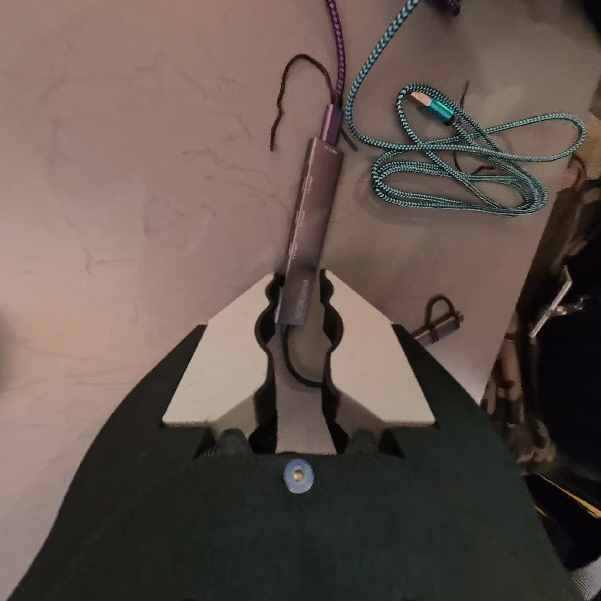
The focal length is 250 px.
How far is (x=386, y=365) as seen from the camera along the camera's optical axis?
7.7 cm

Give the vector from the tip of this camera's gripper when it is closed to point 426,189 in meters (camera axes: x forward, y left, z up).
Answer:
(0.026, -0.089, 0.063)

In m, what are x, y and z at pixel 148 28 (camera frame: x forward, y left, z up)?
(0.106, 0.064, 0.115)

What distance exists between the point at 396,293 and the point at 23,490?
25.1 cm

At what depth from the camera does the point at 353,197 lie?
159 mm

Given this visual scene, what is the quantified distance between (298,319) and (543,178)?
24.8cm

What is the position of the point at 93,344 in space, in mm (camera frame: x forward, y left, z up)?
(129, 106, -23)

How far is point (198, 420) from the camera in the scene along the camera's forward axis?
2.47 inches

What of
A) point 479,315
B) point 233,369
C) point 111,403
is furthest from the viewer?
point 479,315

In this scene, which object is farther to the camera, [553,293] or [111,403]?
[553,293]

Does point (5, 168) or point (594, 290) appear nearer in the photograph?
point (5, 168)

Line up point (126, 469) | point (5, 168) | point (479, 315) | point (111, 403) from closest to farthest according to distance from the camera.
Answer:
point (126, 469) < point (5, 168) < point (111, 403) < point (479, 315)

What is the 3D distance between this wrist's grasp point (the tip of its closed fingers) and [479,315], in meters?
0.189

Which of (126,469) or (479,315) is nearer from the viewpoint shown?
(126,469)

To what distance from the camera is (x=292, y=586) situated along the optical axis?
3.7 cm

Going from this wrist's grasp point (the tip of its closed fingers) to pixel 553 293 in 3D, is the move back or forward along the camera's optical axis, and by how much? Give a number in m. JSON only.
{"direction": "forward", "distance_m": 0.134}

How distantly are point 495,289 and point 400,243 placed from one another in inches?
4.92

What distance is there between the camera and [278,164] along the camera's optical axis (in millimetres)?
138

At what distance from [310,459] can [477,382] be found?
0.284m

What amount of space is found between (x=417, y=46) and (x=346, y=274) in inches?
5.49

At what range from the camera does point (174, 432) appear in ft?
0.198

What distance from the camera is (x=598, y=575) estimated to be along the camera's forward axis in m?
0.349

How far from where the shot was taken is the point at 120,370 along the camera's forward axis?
137mm

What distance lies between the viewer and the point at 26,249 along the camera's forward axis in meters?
0.110

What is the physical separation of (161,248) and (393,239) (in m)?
0.147

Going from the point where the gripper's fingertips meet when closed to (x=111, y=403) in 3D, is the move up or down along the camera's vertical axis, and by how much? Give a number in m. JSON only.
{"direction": "down", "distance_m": 0.073}

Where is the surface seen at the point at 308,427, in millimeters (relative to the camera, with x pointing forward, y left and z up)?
(196, -6, -99)
